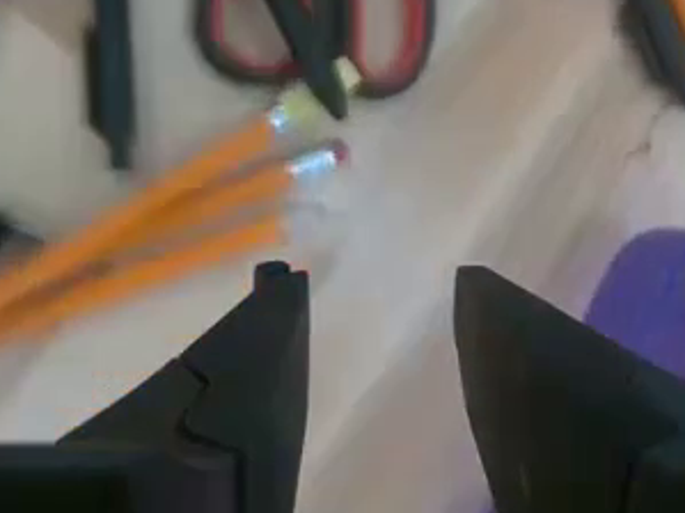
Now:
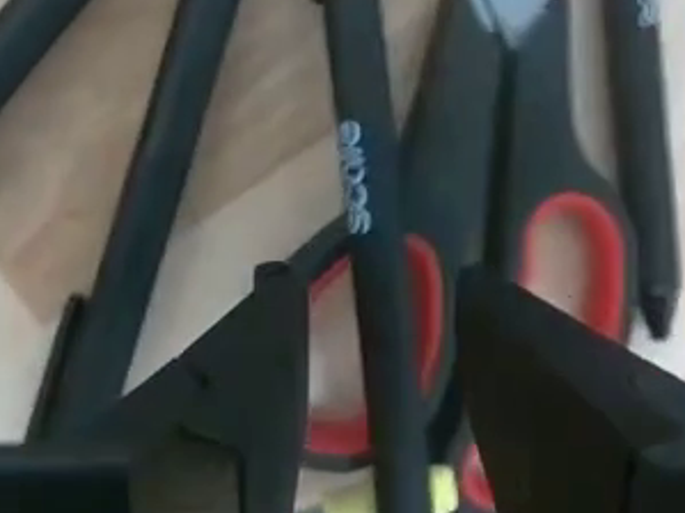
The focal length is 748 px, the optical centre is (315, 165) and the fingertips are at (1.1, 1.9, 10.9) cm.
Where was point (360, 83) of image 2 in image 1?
out of view
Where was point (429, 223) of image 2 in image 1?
out of view
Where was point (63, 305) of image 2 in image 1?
[79, 36]
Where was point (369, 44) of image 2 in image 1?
out of view
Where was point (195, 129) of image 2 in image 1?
out of view
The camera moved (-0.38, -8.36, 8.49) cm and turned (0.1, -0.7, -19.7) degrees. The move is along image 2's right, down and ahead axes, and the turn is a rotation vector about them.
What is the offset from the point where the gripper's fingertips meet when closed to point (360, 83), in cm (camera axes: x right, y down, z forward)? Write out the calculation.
Same point in image 1: out of view, so can't triangulate
Estimated depth ≈ 12.9 cm
Right of the camera = (x - centre x) · depth / focal length = (360 - 315) · 12.9 / 748 = 0.8 cm
Down from the camera = (y - centre y) · depth / focal length = (83 - 165) · 12.9 / 748 = -1.4 cm
Offset = (right, down, depth) - fingertips = (0.8, -1.4, 12.9) - (1.1, 1.9, 10.9) = (-0.3, -3.3, 2.0) cm
If I closed now, would that point be between the fingertips? no
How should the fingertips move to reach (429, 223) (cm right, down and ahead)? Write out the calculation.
Same point in image 1: out of view, so can't triangulate
Estimated depth ≈ 13.7 cm
Right of the camera = (x - centre x) · depth / focal length = (429 - 315) · 13.7 / 748 = 2.1 cm
Down from the camera = (y - centre y) · depth / focal length = (223 - 165) · 13.7 / 748 = 1.1 cm
Offset = (right, down, depth) - fingertips = (2.1, 1.1, 13.7) - (1.1, 1.9, 10.9) = (1.0, -0.8, 2.8) cm
If I closed now, would that point be between the fingertips? no
